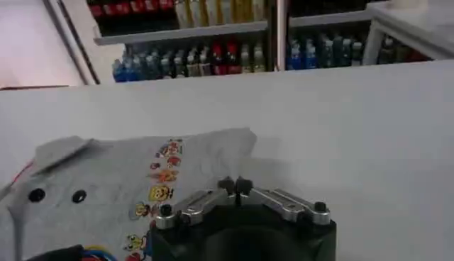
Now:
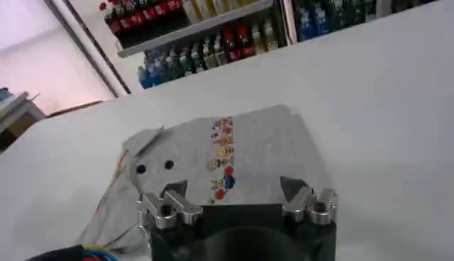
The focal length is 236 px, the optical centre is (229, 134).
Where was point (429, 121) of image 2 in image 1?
[431, 196]
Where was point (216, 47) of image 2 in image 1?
[202, 57]
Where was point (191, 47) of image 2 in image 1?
[176, 52]
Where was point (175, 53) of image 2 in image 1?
[158, 54]
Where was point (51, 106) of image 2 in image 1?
[5, 80]
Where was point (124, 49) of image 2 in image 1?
[102, 36]
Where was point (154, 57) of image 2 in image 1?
[134, 53]
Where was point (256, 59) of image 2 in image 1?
[240, 78]
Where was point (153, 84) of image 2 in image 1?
[127, 80]
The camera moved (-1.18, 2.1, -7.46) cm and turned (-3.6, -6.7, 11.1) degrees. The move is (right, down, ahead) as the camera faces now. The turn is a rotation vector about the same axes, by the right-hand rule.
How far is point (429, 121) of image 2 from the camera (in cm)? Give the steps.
In image 1: (431, 196)
Lens distortion: small
Corrected for the turn = (431, 196) rotated by (3.6, 6.7, -11.1) degrees = (490, 140)
Disparity in x = 490 - 429 = 61 px
Pixels from centre = 490 - 229 = 261 px
Depth = (focal length * move right - pixels from centre * move ahead) / disparity = (236 * (-1.18) - 261 * (-7.46)) / 61 = (-278.48 - (-1947.06)) / 61 = 1668.58 / 61 = 27.4 cm
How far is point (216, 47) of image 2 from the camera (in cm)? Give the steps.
In image 1: (202, 57)
Lens distortion: small
Corrected for the turn = (202, 57) rotated by (3.6, 6.7, -11.1) degrees = (213, 45)
Disparity in x = 213 - 216 = -3 px, too small to triangulate
Depth by eye ~ 129.8 cm
